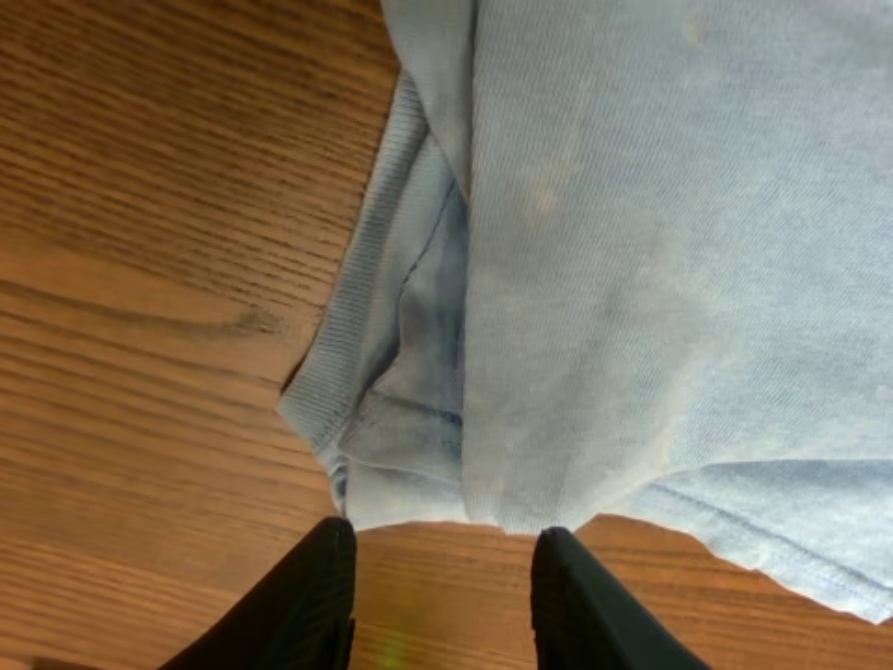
> camera to the cloth at 683,317 distance pls
Reply in plain English.
Looking through the camera, the cloth at 683,317 is about 0.141 metres away.
> what sideways move puts the gripper in line with the cloth at 683,317? Reply in plain English.
Relative to the jaws, the side-to-side position of the cloth at 683,317 is 0.056 metres to the right.
> Along the tool's up/down axis, how far is the cloth at 683,317 from the gripper's pointing line? Reply in plain English.
From the hand camera's perspective, the cloth at 683,317 is offset from the gripper centerline by 0.014 metres up.
